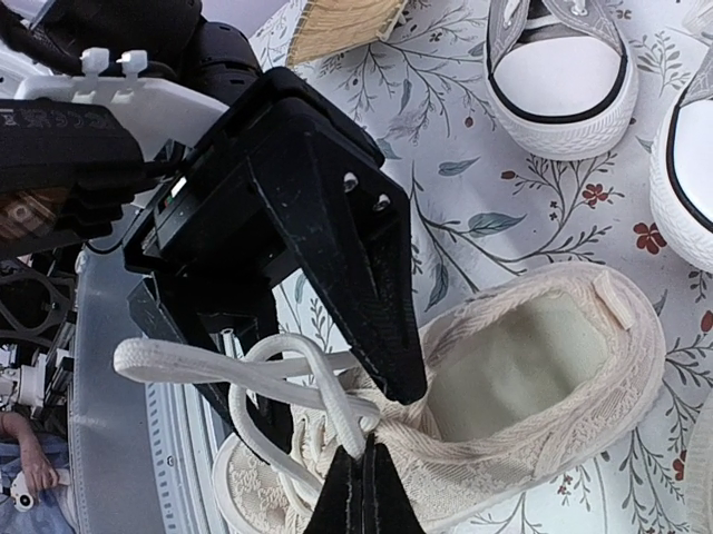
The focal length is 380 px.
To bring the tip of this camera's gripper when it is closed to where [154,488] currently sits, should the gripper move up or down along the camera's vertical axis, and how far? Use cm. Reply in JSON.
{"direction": "down", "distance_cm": 18.2}

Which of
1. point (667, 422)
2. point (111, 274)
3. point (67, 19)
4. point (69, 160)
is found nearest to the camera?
point (69, 160)

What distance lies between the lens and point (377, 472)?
7.5cm

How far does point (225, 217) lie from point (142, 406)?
363mm

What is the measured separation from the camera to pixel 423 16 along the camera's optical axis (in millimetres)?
281

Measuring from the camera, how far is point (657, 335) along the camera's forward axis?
95mm

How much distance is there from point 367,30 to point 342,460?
30.8 centimetres

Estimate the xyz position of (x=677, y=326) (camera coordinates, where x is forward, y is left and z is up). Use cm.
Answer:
(12.2, -13.8, -2.7)

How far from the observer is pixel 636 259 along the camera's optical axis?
142 millimetres

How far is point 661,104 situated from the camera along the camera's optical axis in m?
0.147

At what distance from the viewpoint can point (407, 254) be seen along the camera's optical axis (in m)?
0.126

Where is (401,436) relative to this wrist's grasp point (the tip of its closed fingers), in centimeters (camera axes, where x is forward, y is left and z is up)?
(1.6, -1.2, -0.1)

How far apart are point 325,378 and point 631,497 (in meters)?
0.145

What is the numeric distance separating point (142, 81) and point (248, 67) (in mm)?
83

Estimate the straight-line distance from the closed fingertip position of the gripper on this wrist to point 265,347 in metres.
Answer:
0.041

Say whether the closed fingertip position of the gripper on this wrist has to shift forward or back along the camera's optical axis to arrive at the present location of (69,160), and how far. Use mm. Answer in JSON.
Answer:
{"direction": "back", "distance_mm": 29}

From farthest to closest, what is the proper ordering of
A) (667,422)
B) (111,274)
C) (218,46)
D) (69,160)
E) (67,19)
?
(111,274) > (218,46) > (667,422) > (67,19) > (69,160)

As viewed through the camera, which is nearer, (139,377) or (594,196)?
(139,377)

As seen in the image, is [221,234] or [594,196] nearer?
[221,234]

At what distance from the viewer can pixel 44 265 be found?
2.101 meters

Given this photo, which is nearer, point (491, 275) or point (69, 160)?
point (69, 160)

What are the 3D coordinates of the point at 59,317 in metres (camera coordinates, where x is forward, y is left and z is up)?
(1.800, 1.815, -0.323)

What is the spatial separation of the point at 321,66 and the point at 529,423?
364 millimetres

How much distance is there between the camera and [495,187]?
19.8 centimetres

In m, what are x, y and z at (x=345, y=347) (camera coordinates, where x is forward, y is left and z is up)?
(0.225, 0.008, -0.050)

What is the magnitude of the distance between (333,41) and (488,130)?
183 millimetres

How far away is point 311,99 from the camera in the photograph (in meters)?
0.111
